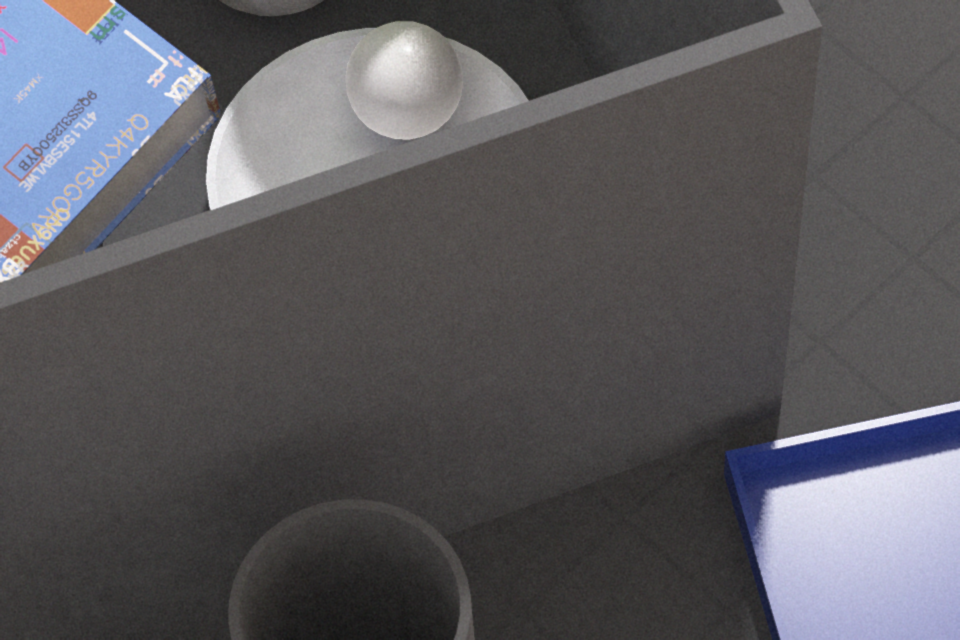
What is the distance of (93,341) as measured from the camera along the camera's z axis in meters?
0.816

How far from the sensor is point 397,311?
86.2 centimetres

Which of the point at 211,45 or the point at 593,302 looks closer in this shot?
the point at 593,302

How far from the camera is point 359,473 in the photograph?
935 mm

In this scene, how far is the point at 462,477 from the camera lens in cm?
96.3

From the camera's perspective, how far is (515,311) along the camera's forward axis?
2.912 ft

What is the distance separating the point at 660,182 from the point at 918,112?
23.6 centimetres

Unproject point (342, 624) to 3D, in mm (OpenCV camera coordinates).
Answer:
(-42, 93, 945)

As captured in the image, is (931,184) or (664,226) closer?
(664,226)

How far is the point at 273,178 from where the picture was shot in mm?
1052

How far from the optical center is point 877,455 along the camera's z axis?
3.279ft

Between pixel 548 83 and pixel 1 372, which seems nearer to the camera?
pixel 1 372

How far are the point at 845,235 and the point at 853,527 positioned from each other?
0.364 feet

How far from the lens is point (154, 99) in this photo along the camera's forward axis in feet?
2.898

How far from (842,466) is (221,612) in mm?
205

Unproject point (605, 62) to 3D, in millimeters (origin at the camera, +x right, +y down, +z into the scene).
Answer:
(43, -87, 1048)

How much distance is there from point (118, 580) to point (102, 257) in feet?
0.562
